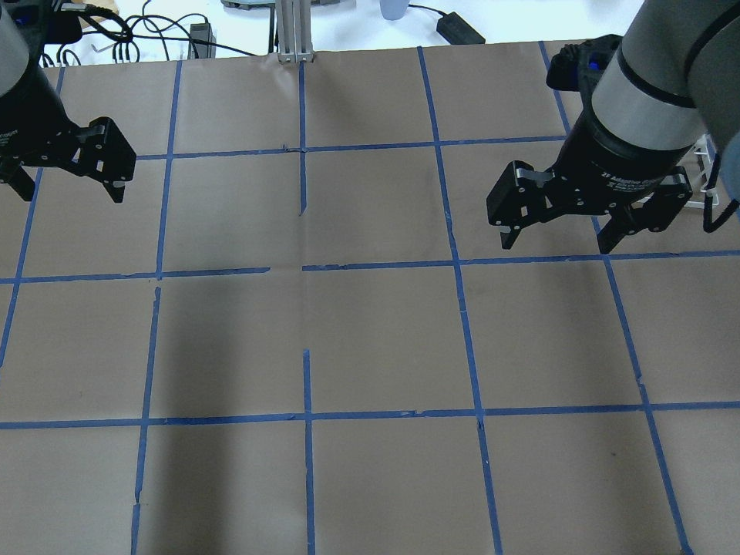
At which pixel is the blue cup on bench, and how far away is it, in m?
(392, 10), 1.190 m
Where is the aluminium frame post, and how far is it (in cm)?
(294, 17), 97.3 cm
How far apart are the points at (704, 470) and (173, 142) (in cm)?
97.4
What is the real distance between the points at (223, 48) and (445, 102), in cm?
51.3
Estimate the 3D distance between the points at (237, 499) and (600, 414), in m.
0.528
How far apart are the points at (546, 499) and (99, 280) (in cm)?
74.6
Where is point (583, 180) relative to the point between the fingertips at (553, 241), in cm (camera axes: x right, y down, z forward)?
-3.7, -3.7, -12.3
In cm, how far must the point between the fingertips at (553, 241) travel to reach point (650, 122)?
19.9
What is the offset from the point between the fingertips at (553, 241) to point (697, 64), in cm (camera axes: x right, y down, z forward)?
-5.3, -7.1, -25.8
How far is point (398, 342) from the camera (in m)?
0.826
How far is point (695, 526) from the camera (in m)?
0.702
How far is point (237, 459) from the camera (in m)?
0.768
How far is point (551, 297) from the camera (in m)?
0.840
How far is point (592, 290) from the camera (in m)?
0.841
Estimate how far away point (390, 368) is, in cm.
80.4
